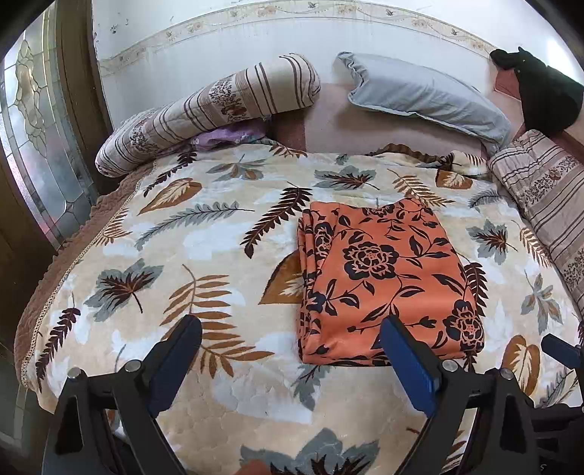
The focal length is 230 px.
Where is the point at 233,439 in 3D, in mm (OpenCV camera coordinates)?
(-60, 206, 164)

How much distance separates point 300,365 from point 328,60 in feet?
3.168

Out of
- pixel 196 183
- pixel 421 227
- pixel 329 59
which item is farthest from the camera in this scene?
pixel 329 59

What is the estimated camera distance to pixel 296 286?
31.5cm

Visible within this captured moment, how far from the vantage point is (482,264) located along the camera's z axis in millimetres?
323

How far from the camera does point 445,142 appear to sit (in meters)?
0.570

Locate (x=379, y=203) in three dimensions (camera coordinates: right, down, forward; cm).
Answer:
(18.0, -7.2, 45.2)

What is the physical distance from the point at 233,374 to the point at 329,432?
0.400ft

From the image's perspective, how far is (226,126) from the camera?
57.6 cm

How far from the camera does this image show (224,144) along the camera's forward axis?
0.619 meters

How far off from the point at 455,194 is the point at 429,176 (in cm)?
9.1

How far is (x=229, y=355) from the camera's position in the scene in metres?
0.236

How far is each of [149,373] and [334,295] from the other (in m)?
0.217

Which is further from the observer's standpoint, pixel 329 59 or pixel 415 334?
pixel 329 59

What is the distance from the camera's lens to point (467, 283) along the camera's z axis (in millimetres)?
238

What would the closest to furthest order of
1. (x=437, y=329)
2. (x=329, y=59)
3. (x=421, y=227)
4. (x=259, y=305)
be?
1. (x=437, y=329)
2. (x=259, y=305)
3. (x=421, y=227)
4. (x=329, y=59)

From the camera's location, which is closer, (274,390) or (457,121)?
(274,390)

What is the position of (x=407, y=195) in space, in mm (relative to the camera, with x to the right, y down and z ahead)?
(263, -99, 478)

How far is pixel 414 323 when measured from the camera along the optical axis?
208 mm

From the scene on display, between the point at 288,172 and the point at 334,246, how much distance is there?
31.6cm

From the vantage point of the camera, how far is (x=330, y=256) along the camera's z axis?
28.7 centimetres

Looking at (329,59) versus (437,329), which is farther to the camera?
(329,59)

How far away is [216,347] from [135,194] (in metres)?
0.513
